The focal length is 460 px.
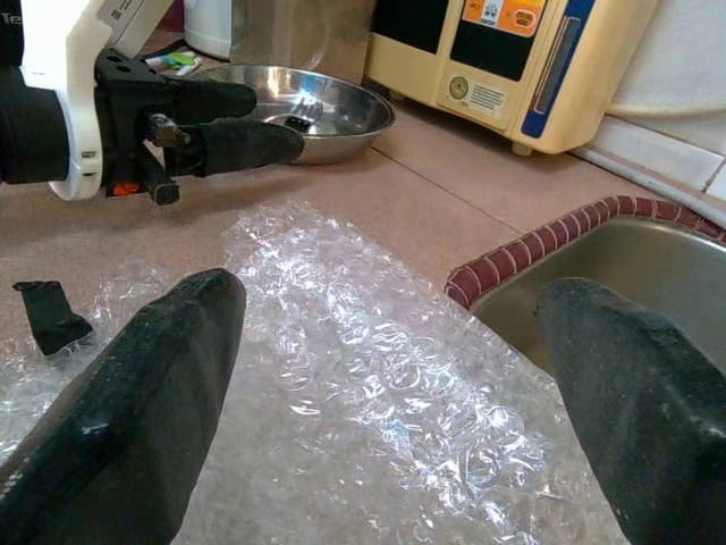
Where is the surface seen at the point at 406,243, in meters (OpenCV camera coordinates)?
(0.026, -0.012, 0.265)

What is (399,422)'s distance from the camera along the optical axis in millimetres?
121

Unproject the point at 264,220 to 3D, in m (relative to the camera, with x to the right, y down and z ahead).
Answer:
(-0.039, -0.018, 0.182)

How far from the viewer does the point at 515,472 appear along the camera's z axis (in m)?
0.113

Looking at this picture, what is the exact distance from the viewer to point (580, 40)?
331 millimetres

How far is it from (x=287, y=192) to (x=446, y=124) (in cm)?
23.8

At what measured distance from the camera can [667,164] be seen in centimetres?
44.9

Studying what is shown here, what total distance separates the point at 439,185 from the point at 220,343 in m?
0.277

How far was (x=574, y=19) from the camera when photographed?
1.077 feet

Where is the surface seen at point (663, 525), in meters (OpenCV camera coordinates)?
(0.042, 0.037, 0.063)

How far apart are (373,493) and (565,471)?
0.050 m

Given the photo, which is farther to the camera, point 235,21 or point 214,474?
point 235,21

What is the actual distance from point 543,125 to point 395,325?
293mm

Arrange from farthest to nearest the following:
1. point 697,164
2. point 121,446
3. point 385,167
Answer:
point 697,164 > point 385,167 > point 121,446

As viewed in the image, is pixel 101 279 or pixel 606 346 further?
pixel 101 279

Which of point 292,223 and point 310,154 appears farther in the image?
point 310,154

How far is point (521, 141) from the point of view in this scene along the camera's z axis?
1.262 feet

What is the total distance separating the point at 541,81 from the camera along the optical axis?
1.168ft

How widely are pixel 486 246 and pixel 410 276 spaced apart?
0.432 feet

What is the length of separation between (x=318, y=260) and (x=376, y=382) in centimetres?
5.4

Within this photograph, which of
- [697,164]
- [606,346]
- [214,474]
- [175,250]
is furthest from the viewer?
[697,164]

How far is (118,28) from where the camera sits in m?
0.195

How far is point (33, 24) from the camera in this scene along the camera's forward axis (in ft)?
0.557
